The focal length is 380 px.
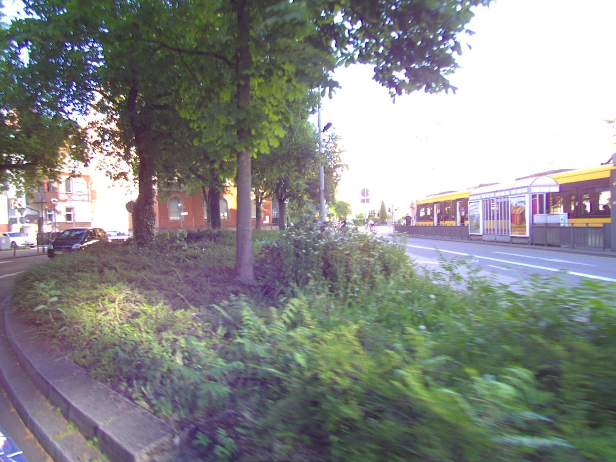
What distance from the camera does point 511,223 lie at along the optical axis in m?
18.6

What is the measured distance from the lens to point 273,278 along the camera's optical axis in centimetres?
580

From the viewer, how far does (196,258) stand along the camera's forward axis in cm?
781

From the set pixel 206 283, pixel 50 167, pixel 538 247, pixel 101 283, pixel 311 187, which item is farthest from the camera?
pixel 311 187

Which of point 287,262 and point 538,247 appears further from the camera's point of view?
point 538,247

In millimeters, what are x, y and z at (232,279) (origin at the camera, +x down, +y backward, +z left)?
(719, -5803, 1154)

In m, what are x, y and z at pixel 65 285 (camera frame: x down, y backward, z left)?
(0.74, -5.21, 3.40)

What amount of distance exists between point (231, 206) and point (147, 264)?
40.8 meters

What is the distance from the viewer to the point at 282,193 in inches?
1175

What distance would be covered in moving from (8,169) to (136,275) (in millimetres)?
21708

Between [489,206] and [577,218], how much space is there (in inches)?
155

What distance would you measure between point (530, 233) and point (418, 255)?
13.9 meters

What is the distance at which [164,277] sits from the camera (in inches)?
239

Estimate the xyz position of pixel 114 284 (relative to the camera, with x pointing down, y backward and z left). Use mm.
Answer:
(794, -5707, 2957)

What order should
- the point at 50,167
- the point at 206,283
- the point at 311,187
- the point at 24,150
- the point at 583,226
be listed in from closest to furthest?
the point at 206,283
the point at 583,226
the point at 24,150
the point at 50,167
the point at 311,187

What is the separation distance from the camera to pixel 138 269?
659 centimetres

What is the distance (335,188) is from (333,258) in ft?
86.6

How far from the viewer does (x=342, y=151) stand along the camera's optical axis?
32146 millimetres

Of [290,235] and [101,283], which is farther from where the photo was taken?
[290,235]

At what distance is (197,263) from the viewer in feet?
22.5

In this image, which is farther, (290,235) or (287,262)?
(290,235)

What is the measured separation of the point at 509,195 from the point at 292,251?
53.9ft

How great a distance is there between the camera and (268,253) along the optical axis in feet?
21.0
